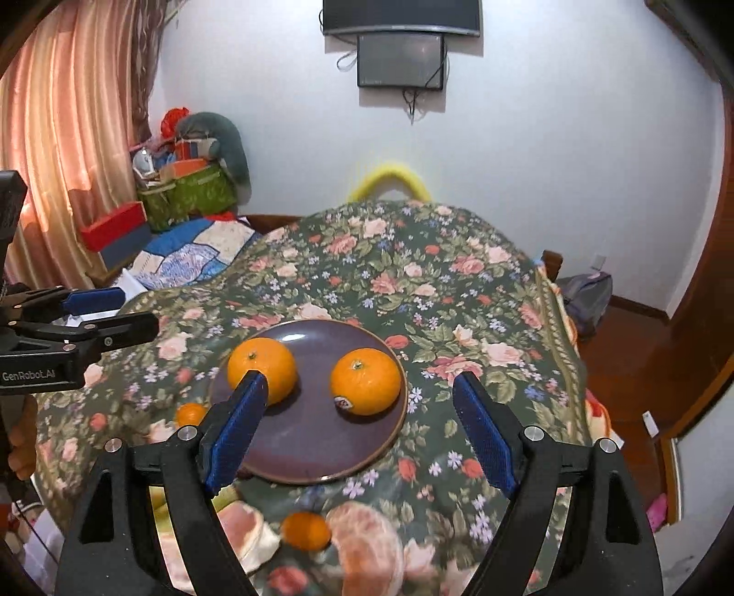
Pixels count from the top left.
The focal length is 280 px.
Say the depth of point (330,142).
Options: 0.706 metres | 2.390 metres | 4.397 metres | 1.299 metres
1.299 metres
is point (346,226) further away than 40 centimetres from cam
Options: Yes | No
Yes
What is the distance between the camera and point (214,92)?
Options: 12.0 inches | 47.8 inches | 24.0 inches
47.8 inches
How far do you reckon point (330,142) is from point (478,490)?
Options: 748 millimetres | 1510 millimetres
1510 millimetres
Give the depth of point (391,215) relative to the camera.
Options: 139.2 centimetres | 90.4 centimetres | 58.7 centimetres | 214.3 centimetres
58.7 centimetres
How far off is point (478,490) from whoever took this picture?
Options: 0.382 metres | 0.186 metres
0.186 metres
